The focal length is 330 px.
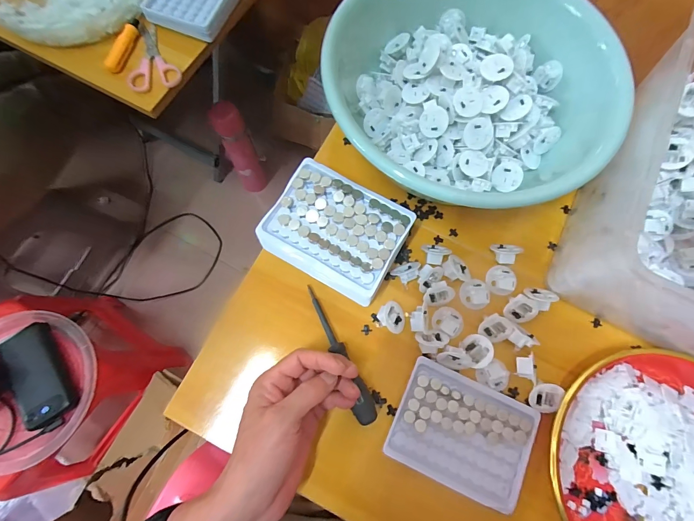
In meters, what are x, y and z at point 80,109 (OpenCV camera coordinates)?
(-0.519, -0.294, 0.636)

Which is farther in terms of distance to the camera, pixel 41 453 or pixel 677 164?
pixel 41 453

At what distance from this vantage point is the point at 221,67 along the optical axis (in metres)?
0.643

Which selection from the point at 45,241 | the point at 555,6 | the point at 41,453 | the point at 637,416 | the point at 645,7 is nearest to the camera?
the point at 637,416

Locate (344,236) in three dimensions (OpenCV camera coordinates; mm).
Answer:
(-3, -23, 315)

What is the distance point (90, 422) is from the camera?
23.83 inches

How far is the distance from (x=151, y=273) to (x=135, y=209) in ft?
0.541

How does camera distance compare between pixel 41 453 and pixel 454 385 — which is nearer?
pixel 454 385

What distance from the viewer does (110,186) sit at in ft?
2.374

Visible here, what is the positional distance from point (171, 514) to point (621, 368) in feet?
1.377

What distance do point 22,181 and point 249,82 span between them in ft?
1.435

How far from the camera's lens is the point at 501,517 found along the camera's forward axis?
11.69 inches

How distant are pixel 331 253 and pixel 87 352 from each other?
1.477ft

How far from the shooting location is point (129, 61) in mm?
395

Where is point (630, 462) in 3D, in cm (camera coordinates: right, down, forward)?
(26.6, 18.9, 30.6)

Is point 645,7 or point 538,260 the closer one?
point 538,260

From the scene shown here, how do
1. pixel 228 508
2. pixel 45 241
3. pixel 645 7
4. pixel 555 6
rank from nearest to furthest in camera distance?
1. pixel 228 508
2. pixel 555 6
3. pixel 645 7
4. pixel 45 241

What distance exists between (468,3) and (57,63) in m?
0.507

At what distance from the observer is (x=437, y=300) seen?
34.7cm

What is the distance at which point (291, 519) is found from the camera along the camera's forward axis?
0.325 meters

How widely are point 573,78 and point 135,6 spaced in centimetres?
52.2

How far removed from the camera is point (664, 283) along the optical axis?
216 millimetres

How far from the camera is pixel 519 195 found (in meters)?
0.289
